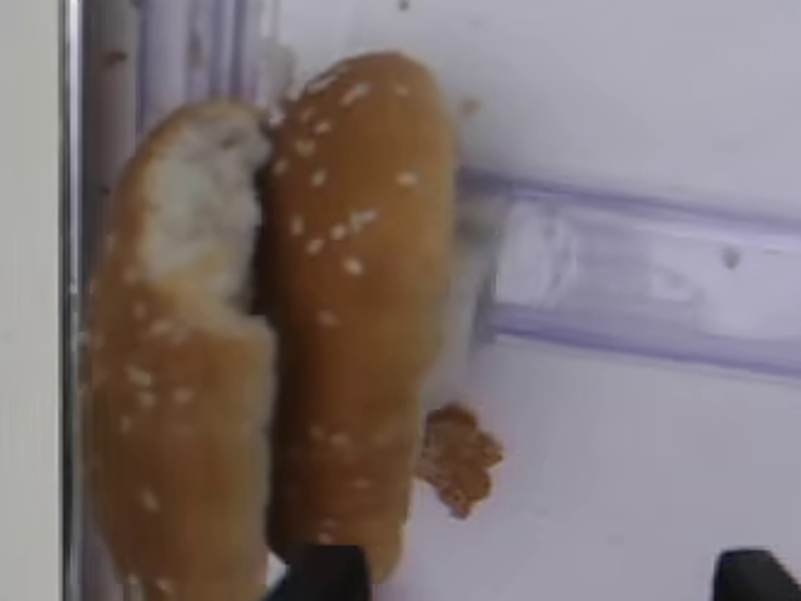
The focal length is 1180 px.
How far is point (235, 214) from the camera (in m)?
0.159
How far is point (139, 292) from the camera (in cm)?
15.0
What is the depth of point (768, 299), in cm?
23.8
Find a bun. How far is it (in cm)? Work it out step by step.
Position in the image: (361, 175)
Edge pixels: (266, 311), (440, 319)
Size in the image = sqrt((440 - 266)^2 + (319 - 311)^2) = 174 px
Real size ≈ 2.4 cm
Depth = focal length * real size / size in the image = 1180 * 2.4 / 174 = 16.3 cm
